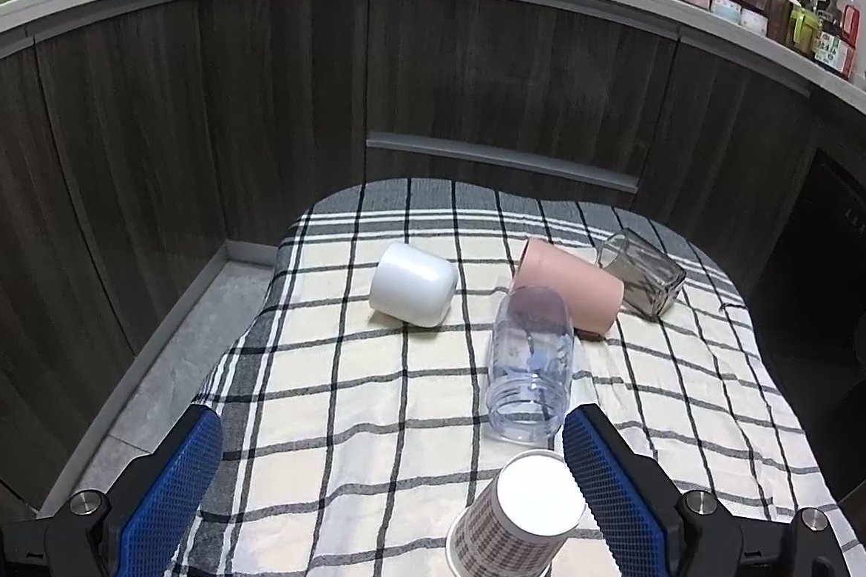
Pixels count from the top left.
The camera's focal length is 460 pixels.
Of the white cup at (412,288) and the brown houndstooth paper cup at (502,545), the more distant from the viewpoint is the white cup.
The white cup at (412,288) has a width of 3 inches.
